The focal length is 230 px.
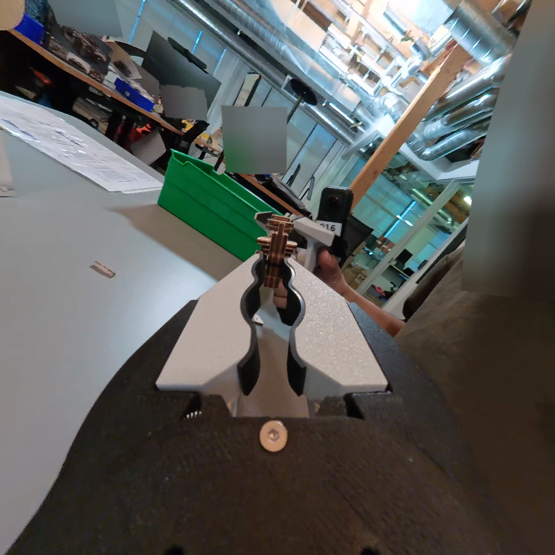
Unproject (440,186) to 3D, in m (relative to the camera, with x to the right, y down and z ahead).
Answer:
(2.960, -1.641, 4.217)

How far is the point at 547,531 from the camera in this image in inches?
5.62

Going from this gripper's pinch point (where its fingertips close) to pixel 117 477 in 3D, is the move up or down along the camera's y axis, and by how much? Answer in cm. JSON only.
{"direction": "down", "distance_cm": 5.2}

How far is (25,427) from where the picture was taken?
113 mm

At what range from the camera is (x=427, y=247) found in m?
4.723

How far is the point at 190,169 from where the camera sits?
0.411 meters

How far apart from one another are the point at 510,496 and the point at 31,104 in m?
0.897

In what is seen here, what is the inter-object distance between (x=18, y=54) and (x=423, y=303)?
2.853 metres

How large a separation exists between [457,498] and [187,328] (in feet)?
0.257

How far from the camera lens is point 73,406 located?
0.428ft

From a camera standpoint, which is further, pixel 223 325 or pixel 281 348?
pixel 281 348

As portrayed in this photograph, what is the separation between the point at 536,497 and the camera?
0.154 metres

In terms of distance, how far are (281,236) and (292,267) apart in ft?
0.077

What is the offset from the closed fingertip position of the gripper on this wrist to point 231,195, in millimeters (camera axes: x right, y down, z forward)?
(-83, -132, 266)

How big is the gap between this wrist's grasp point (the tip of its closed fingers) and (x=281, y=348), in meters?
0.182

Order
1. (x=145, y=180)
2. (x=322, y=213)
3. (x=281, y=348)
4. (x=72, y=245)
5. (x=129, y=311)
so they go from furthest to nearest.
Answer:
(x=145, y=180) > (x=322, y=213) > (x=281, y=348) > (x=72, y=245) > (x=129, y=311)

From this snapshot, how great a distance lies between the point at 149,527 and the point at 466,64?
12.486 feet

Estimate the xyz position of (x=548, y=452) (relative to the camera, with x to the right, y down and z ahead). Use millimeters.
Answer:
(190, 123, 164)

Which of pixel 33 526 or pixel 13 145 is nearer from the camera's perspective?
pixel 33 526

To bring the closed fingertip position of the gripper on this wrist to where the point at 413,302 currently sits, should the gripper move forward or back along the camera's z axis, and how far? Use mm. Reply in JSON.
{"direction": "forward", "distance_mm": 257}

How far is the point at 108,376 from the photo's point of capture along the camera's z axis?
15.4cm

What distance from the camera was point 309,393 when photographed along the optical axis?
0.247 ft

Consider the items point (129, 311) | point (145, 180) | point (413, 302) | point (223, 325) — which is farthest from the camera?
point (145, 180)

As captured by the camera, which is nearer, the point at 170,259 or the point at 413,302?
the point at 170,259

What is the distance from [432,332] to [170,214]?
0.473 meters

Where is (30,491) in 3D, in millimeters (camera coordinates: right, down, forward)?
(-106, 91, 100)

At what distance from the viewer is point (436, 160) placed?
12.328ft
